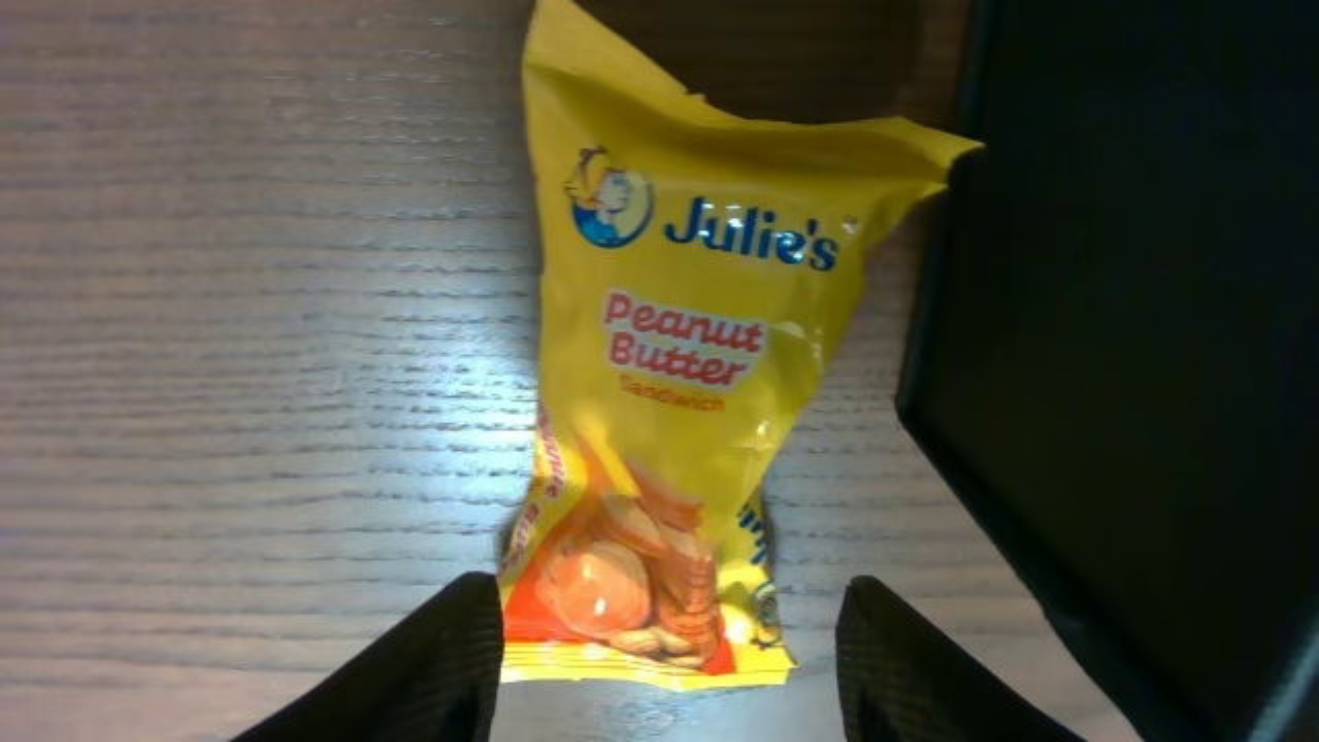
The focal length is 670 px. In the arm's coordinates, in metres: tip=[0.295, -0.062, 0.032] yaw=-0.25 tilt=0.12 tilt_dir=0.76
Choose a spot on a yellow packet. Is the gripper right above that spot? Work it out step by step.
Yellow packet: pixel (716, 213)
Going straight down, the gripper lands at: (653, 552)
Offset right in the picture ≈ 0.009 m
Offset up in the picture ≈ 0.054 m
Picture right, in the arm's axes = (cos(yaw), sin(yaw)) = (cos(-0.25), sin(-0.25)) = (0.969, -0.247)
Picture up, in the arm's axes = (-sin(yaw), cos(yaw)) = (0.247, 0.969)
Move = offset right × picture right + offset up × picture up = 0.009 × (0.969, -0.247) + 0.054 × (0.247, 0.969) = (0.022, 0.050) m
Target = tip + move = (0.295, -0.062) + (0.022, 0.050) = (0.317, -0.012) m
Length of the move = √(0.022² + 0.050²) = 0.055 m
Lined up (within 0.02 m)? 0.055 ≥ 0.02, so no
